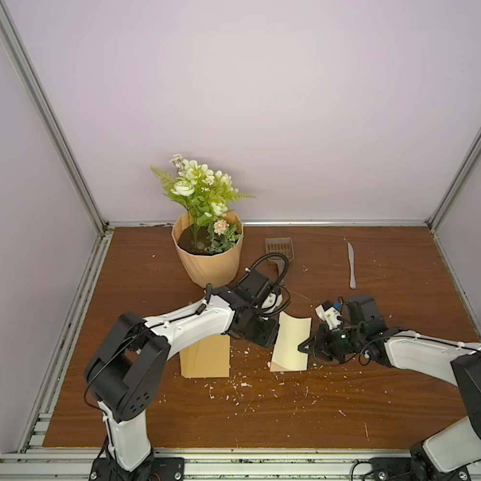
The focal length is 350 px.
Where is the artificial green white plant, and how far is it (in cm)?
(207, 200), 87.8 cm
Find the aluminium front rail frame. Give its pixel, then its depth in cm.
(212, 476), 76.6 cm
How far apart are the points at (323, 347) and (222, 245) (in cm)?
38.9
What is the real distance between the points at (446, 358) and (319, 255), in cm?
63.0
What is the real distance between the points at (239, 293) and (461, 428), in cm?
44.5
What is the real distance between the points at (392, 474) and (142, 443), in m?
0.525
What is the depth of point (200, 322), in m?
0.580
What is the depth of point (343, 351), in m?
0.796
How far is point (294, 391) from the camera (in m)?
0.868
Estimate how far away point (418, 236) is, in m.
1.222
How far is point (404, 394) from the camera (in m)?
0.862
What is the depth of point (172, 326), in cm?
53.6
